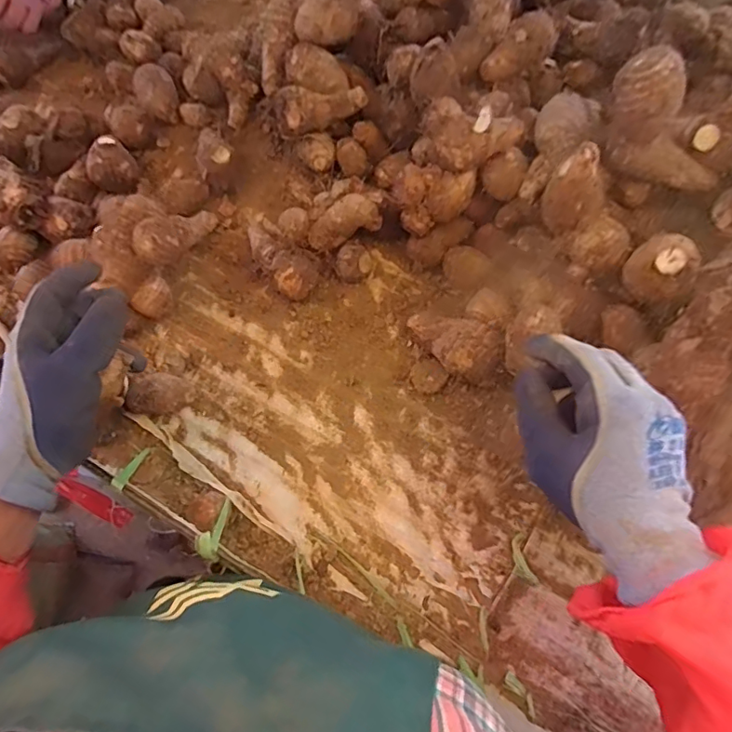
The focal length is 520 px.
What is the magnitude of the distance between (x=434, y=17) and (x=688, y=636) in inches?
24.19

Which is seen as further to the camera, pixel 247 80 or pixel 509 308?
pixel 247 80

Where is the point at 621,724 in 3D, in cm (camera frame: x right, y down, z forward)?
(18.7, 26.3, 37.3)

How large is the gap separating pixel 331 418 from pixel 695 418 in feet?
0.921

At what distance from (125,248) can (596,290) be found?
405 millimetres

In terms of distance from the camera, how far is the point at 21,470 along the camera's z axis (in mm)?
301

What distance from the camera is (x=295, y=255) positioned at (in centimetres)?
51.1

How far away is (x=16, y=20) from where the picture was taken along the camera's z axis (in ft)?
2.011

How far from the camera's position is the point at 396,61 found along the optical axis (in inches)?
21.34

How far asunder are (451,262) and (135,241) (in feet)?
0.941

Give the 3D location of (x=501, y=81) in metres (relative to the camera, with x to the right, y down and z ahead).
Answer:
(0.131, -0.276, 0.546)

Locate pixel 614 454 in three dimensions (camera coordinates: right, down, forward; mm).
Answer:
(130, 48, 280)

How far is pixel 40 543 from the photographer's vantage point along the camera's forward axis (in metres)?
1.093

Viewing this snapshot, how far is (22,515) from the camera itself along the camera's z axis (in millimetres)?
315

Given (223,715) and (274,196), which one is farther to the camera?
(274,196)

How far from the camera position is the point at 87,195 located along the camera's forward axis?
0.539 m

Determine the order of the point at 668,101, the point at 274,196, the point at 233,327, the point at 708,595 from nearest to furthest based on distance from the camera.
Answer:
1. the point at 708,595
2. the point at 668,101
3. the point at 233,327
4. the point at 274,196

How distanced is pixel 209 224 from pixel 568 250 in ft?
1.144

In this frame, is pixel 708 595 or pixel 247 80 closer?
pixel 708 595

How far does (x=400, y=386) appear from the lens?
0.489 meters

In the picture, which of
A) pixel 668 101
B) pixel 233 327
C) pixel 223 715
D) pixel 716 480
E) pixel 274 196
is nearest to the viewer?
pixel 223 715

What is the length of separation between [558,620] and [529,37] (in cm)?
52.6

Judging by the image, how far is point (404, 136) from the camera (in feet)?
1.824
